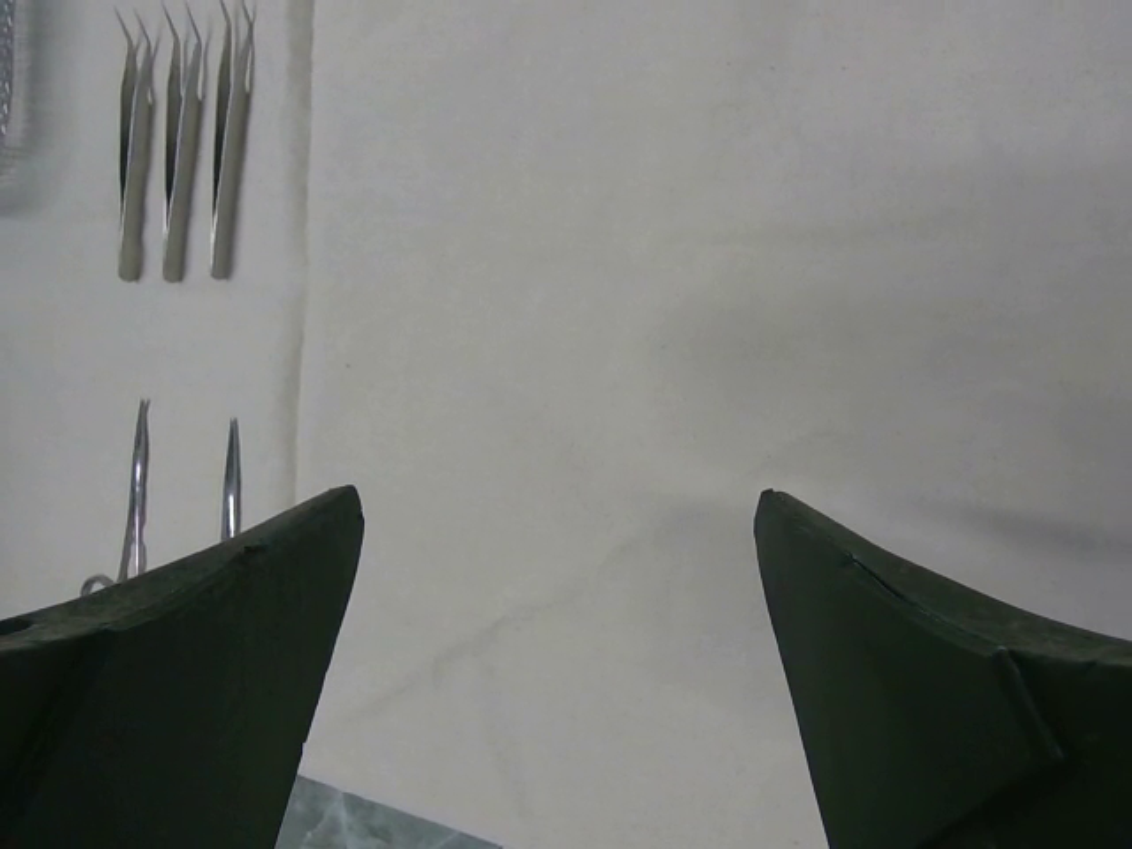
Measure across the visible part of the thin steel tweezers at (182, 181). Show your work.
Real size: about 10.7 cm
Opposite edges: (182, 278), (184, 38)
Size in pixels = sqrt((184 - 182)^2 + (278 - 38)^2) = 240 px
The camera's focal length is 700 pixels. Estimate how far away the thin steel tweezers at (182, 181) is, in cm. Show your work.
Depth = focal length * real size / size in pixels = 700 * 10.7 / 240 = 31.2 cm
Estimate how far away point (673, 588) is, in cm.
26.0
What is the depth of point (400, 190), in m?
0.28
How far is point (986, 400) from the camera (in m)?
0.22
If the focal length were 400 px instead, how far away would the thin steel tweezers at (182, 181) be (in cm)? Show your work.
Depth = focal length * real size / size in pixels = 400 * 10.7 / 240 = 17.8 cm
